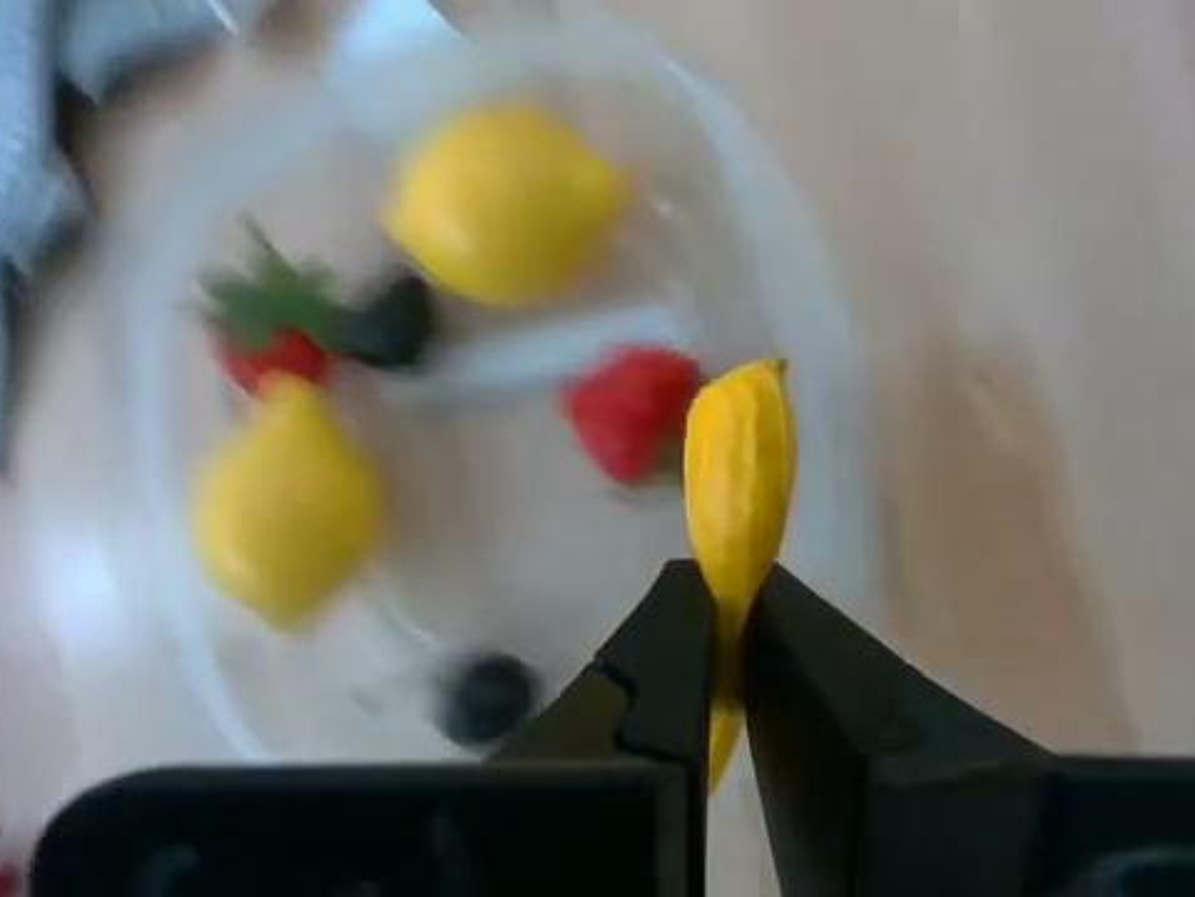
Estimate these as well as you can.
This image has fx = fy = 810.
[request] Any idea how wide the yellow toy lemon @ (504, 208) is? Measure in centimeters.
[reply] roughly 5.3 cm
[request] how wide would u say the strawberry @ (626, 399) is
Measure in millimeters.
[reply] roughly 35 mm
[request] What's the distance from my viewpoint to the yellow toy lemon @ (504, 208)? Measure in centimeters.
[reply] roughly 19.9 cm
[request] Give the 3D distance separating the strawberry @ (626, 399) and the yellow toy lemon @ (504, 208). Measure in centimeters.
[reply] roughly 5.6 cm
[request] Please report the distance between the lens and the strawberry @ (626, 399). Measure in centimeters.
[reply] roughly 19.7 cm
